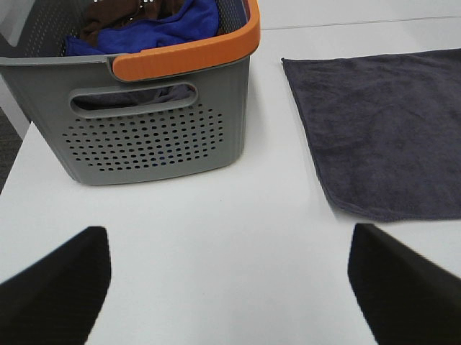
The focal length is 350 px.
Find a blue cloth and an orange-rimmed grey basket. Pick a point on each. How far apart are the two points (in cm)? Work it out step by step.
Blue cloth: at (196, 21), depth ≈ 57.3 cm
Orange-rimmed grey basket: at (188, 136), depth ≈ 39.8 cm
Offset in the image plane ≈ 19.4 cm
Depth offset = 57.3 - 39.8 = 17.5 cm
Straight-line distance = √(offset in the image plane² + depth offset²) = √(19.4² + 17.5²) = 26.1 cm
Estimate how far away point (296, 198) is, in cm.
43.1
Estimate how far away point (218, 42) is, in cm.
31.3
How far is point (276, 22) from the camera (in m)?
0.72
